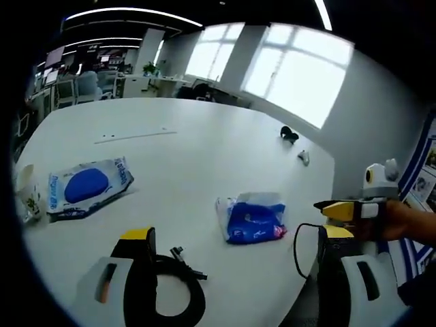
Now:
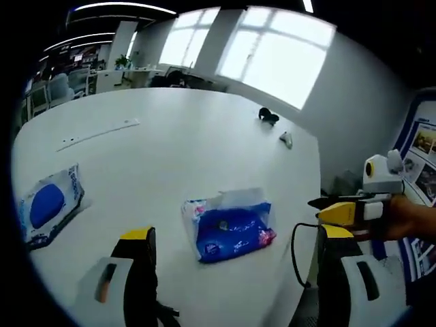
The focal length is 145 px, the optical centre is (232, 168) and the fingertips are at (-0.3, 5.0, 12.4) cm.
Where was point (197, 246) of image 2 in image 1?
[227, 229]
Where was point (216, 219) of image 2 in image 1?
[243, 211]
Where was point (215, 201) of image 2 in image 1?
[244, 196]
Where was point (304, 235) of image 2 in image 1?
[307, 234]
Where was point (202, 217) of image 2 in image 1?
[235, 206]
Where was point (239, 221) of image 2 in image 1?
[259, 215]
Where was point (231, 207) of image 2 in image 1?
[255, 204]
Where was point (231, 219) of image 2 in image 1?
[253, 213]
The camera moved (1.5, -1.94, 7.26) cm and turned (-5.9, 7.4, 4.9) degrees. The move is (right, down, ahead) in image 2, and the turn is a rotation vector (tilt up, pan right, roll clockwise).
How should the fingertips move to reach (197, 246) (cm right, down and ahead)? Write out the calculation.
Match in image 1: (227, 229)
Lens distortion: too large to triangulate
Depth by eye ~ 16.4 cm
Right of the camera ~ -4.5 cm
Down from the camera ~ 10.1 cm
Offset = (right, down, depth) - fingertips = (-4.5, 10.1, 16.4) - (-0.3, 5.0, 12.4) = (-4.2, 5.1, 4.0) cm
Would the fingertips close on that exact spot? no
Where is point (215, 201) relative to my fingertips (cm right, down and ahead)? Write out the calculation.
Match in image 1: (244, 196)
Lens distortion: small
Corrected for the turn = (244, 196) rotated by (5.9, -7.4, -4.9) degrees = (227, 180)
Disparity in y = 180 - 201 = -21 px
Pixels from centre = 180 - 168 = 12 px
Depth = (focal length * move down - pixels from centre * move ahead) / disparity = (145 * (-1.94) - 12 * 7.26) / (-21) = (-281.3 - 87.12) / (-21) = -368.42 / (-21) = 17.5 cm
Right of the camera = (x - centre x) * depth / focal length = (215 - 232) * 17.5 / 145 = -2.1 cm
Down from the camera = (y - centre y) * depth / focal length = (201 - 168) * 17.5 / 145 = 4.0 cm
Offset = (right, down, depth) - fingertips = (-2.1, 4.0, 17.5) - (-0.3, 5.0, 12.4) = (-1.8, -1.0, 5.1) cm
Would the fingertips close on that exact spot? no
